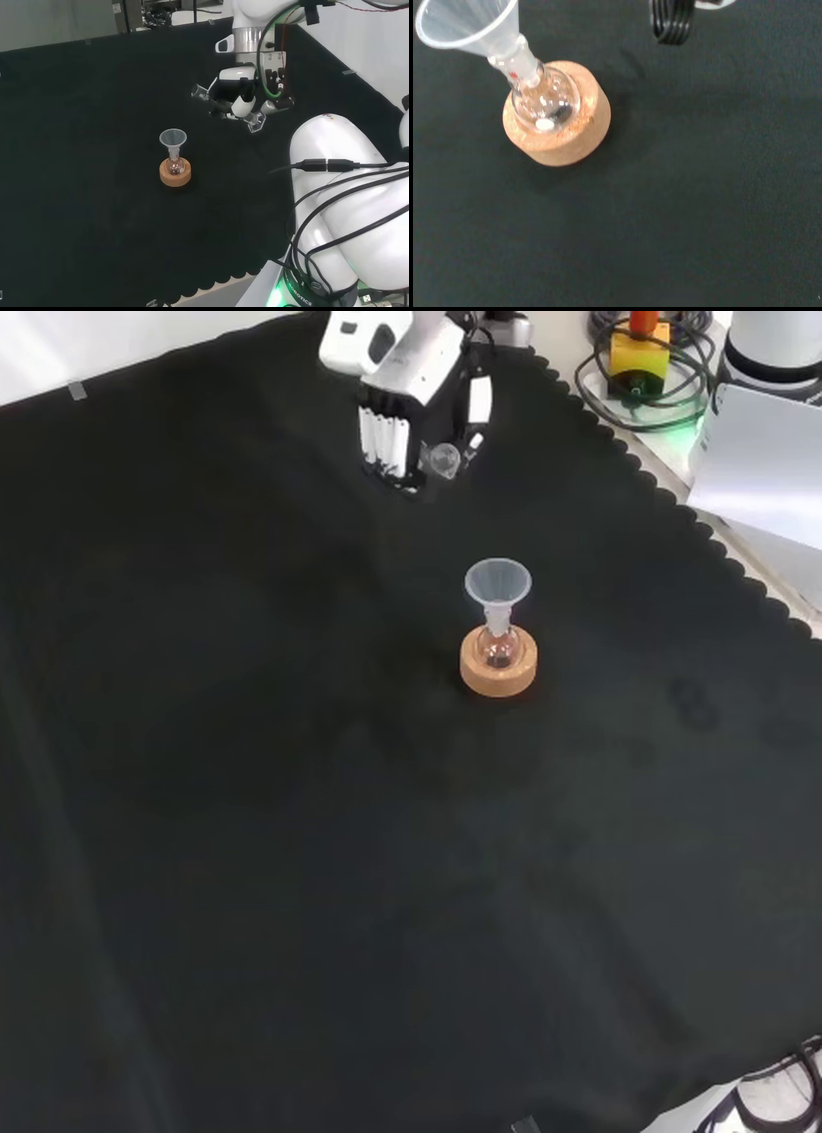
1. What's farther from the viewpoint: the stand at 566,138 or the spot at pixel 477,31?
The stand at 566,138.
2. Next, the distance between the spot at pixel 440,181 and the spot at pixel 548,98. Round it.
~5 in.
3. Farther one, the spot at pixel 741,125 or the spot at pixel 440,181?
The spot at pixel 440,181.
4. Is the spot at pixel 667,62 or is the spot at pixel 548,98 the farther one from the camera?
The spot at pixel 667,62.
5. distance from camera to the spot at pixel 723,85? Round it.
~12 in.
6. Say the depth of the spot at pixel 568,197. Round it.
~11 in.
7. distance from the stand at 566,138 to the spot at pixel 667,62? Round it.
~4 in.
